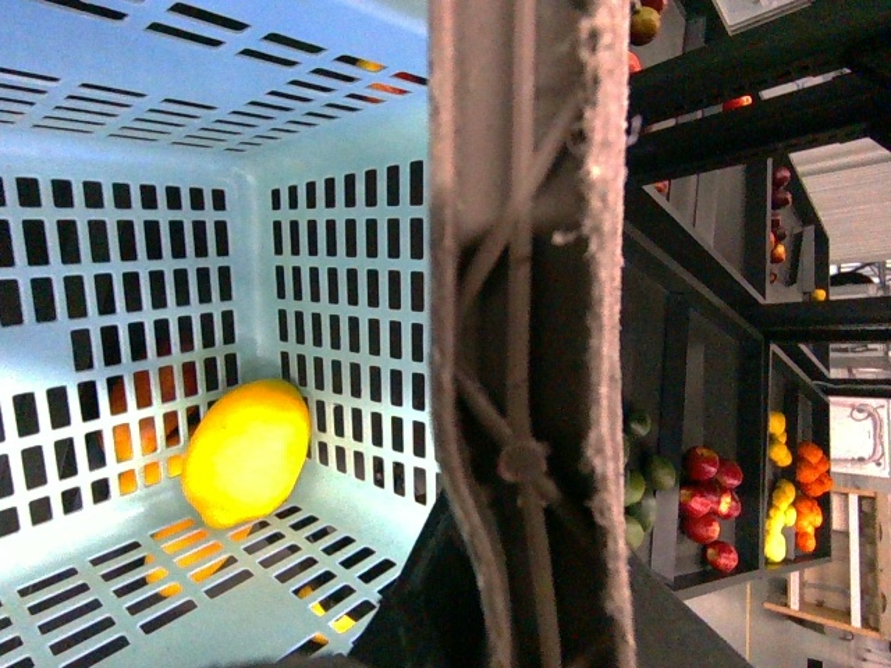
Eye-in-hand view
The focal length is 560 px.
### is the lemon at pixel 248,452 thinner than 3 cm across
no

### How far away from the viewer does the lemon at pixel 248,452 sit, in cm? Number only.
29.4

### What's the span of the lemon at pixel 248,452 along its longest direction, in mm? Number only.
88

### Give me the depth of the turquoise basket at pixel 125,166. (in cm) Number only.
27.8

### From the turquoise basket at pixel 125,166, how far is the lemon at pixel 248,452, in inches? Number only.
6.3

